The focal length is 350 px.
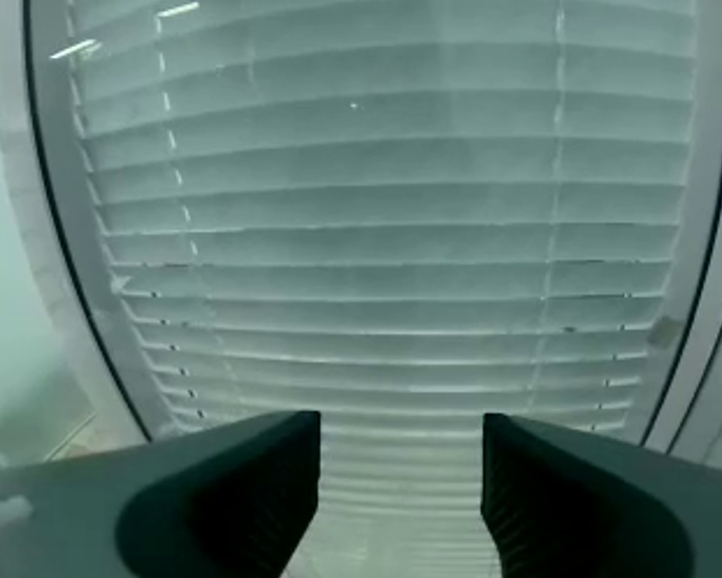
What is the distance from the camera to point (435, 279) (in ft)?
0.639

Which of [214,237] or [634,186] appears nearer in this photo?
[634,186]

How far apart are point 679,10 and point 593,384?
237 mm

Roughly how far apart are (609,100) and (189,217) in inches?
9.60

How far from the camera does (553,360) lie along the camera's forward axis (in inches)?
8.16

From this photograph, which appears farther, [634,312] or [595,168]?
[634,312]

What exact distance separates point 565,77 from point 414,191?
9.6 cm

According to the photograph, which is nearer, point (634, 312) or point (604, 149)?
point (604, 149)

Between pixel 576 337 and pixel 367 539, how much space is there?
0.994ft

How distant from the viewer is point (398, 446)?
0.261 metres

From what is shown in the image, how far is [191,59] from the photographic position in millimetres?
161

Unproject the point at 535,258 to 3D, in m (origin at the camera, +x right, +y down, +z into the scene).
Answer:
(0.096, -0.016, 0.179)

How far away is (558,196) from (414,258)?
0.085 meters

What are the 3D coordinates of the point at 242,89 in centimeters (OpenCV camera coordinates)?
(-6.5, -10.3, 16.4)

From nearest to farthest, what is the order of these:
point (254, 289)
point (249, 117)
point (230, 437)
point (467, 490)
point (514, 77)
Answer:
1. point (230, 437)
2. point (514, 77)
3. point (249, 117)
4. point (254, 289)
5. point (467, 490)

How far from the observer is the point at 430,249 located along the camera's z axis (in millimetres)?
187

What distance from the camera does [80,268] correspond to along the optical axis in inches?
8.37

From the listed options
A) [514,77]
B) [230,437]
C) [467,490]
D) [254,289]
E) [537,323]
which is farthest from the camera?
[467,490]

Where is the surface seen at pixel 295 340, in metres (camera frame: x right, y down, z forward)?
(-0.042, 0.033, 0.230)

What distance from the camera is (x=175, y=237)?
211mm

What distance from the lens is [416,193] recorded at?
17.5cm

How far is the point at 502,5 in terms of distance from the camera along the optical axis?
125 millimetres

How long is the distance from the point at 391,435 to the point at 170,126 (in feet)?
0.829
